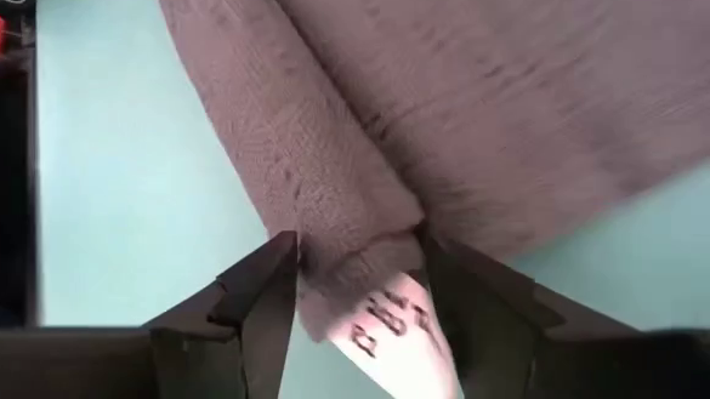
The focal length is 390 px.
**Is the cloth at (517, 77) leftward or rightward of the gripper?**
right

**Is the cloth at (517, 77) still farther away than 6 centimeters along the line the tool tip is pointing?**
no

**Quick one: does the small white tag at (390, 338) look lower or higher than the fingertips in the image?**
lower

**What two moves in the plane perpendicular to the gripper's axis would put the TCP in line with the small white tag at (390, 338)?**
right: 0.9 centimeters and down: 2.5 centimeters

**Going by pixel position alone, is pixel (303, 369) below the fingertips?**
yes

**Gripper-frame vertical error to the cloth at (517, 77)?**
up: 4.4 centimeters

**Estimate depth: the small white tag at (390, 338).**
about 11.1 centimeters

